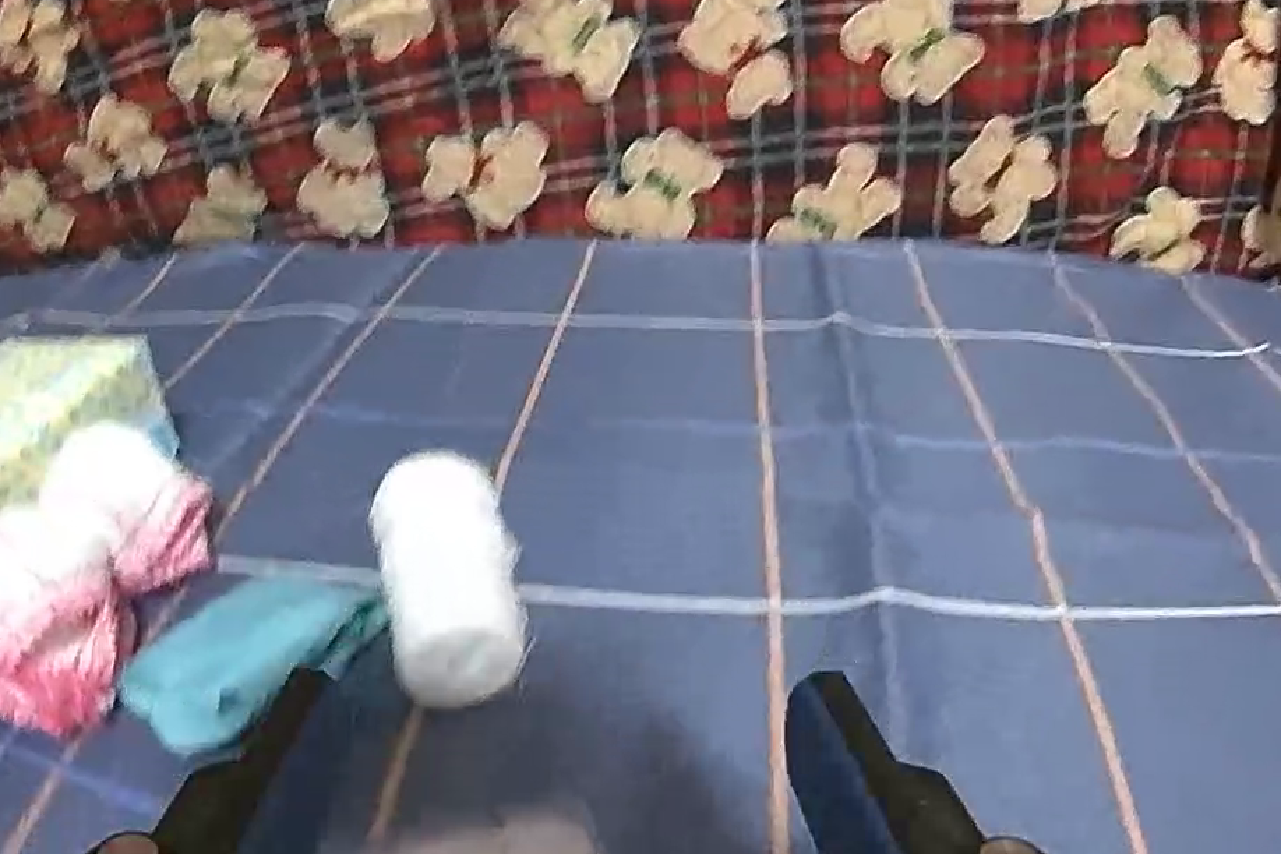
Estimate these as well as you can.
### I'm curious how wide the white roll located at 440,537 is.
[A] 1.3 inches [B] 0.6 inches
[A]

